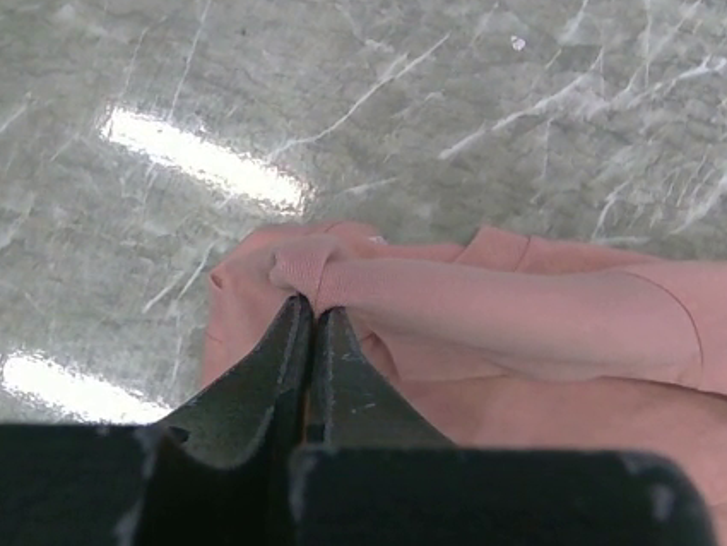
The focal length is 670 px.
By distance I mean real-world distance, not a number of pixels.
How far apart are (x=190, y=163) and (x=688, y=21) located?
0.250 metres

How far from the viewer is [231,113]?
0.966 ft

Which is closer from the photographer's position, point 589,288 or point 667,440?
point 589,288

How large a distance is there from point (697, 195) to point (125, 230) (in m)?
0.270

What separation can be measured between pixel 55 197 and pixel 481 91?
19.8 cm

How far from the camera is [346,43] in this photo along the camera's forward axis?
301 mm

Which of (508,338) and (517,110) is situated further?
(517,110)

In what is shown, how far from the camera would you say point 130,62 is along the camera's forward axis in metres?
0.287

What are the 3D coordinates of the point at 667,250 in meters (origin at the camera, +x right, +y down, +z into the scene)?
(0.147, -0.011, 0.326)

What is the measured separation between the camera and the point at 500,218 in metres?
0.314

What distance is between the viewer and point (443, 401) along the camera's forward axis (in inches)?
11.63

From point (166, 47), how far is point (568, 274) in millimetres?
200

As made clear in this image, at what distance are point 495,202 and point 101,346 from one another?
0.188 m

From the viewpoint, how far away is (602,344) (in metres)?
0.276

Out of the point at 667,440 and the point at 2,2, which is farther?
the point at 667,440

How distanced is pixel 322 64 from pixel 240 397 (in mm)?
237

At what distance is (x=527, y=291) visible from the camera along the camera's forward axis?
0.852 feet

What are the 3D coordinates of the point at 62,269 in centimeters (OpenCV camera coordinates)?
(-13.1, -0.2, 28.6)

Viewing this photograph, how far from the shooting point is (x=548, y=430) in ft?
0.986

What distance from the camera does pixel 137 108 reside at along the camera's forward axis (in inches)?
11.35

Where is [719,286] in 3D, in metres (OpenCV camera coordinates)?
(0.159, 0.006, 0.303)

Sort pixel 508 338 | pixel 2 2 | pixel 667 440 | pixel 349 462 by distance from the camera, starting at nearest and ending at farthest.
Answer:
1. pixel 349 462
2. pixel 508 338
3. pixel 2 2
4. pixel 667 440

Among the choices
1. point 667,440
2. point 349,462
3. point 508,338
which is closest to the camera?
point 349,462
